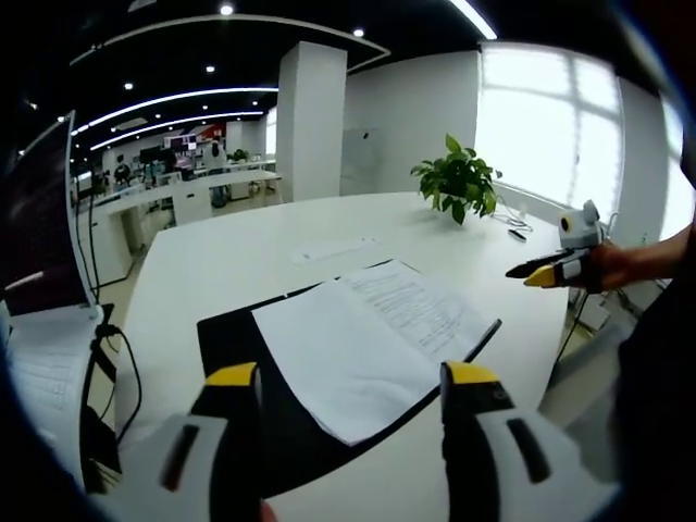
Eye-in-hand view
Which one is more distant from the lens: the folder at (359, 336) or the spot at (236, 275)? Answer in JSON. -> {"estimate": "spot at (236, 275)"}
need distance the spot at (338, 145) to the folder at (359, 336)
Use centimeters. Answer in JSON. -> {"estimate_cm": 304.3}
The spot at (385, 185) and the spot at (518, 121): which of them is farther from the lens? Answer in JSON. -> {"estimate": "spot at (385, 185)"}
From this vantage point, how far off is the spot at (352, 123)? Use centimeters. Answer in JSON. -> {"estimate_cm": 336.3}
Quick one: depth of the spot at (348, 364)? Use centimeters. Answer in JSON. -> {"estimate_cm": 29.7}
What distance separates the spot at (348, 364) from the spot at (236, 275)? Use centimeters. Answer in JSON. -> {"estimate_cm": 34.7}
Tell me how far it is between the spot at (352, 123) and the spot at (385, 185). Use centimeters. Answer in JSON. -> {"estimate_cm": 130.9}
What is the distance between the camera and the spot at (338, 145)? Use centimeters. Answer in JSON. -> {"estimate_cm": 285.8}
